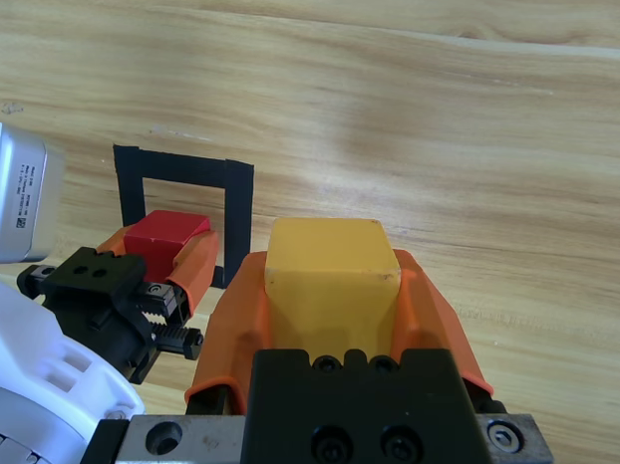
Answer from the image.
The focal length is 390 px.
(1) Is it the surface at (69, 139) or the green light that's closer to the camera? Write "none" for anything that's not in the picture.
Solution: none
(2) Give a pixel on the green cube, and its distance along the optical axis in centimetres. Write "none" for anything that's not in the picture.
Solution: none
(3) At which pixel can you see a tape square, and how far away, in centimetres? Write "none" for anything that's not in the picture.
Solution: (129, 179), 28.1 centimetres
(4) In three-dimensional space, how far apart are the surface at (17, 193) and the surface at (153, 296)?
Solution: 8.0 centimetres
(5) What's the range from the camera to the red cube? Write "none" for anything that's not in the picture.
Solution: 23.8 centimetres
